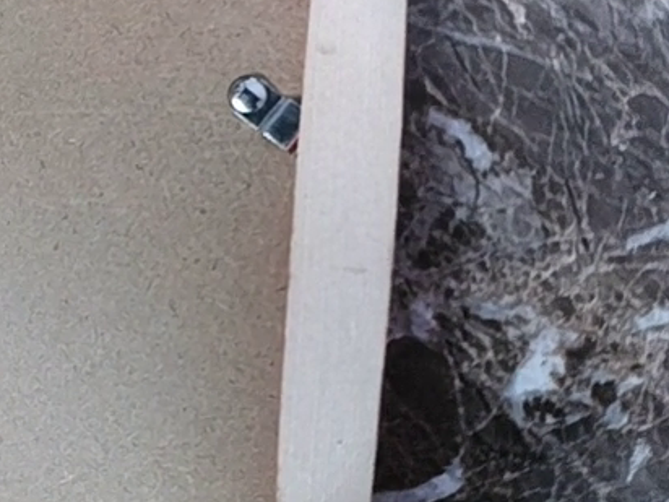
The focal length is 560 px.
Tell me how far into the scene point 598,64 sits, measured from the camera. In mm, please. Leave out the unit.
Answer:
101
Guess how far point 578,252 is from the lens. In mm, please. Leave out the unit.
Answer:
100
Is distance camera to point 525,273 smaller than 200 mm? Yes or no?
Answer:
Yes.
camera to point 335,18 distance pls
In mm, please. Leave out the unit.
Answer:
88
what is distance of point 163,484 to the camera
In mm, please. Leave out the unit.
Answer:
94
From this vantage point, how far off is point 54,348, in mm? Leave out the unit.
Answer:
94
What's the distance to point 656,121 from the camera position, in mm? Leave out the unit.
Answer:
100
